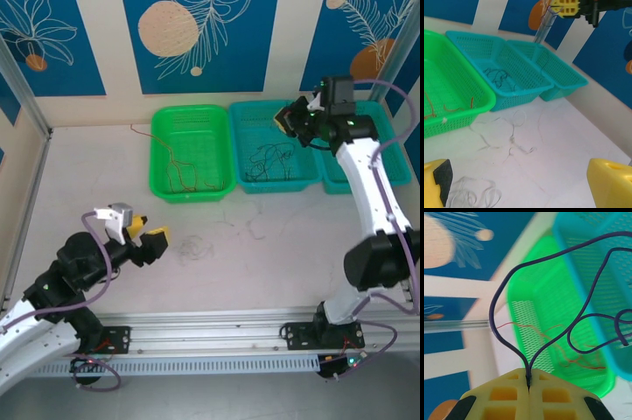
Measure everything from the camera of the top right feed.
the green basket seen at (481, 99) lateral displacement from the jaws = left 9.3 cm
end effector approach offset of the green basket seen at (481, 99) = 32.9 cm
